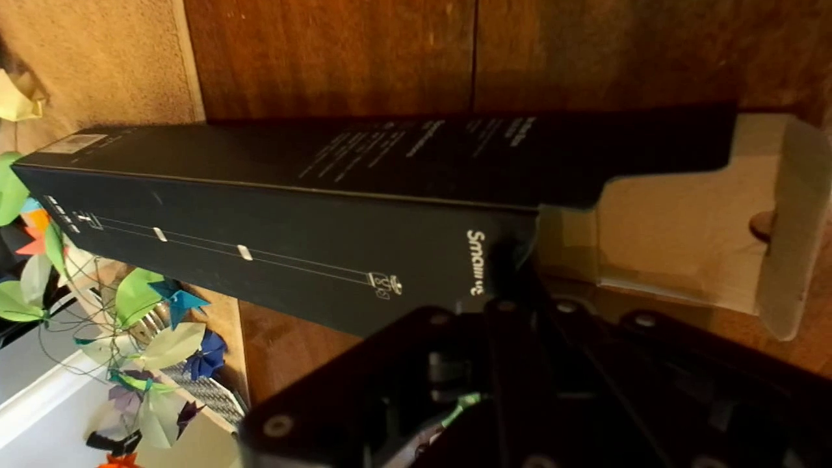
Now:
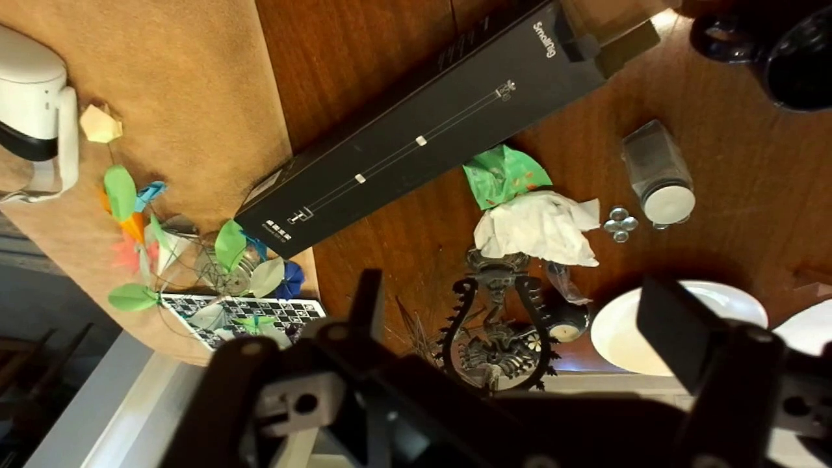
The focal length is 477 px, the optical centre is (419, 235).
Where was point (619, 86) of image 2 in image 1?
hidden
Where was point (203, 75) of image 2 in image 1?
[120, 82]
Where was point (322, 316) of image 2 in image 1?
[237, 409]
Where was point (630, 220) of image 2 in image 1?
out of view
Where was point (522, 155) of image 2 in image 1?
hidden
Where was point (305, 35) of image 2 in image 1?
[243, 83]
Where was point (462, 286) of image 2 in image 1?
out of view
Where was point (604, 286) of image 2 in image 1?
out of view
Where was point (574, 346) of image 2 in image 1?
out of view
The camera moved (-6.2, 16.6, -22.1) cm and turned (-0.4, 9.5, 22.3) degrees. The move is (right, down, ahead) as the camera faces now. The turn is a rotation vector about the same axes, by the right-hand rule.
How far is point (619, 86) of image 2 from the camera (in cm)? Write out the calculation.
Same point in image 1: hidden, so can't triangulate
Estimated depth: about 46.7 cm
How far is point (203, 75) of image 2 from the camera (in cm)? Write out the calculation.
Same point in image 1: (120, 82)
Lens distortion: small
With the camera's turn undone = (120, 82) rotated by (0.4, -9.5, -22.3) degrees = (-47, 216)
Parallax in x = -47 - 203 = -250 px
Pixels from centre = -47 - 419 = -466 px
Depth = (focal length * move right - pixels from centre * move ahead) / parallax = (477 * (-6.2) - (-466) * (-22.1)) / (-250) = (-2957.4 - 10298.6) / (-250) = -13256 / (-250) = 53.0 cm
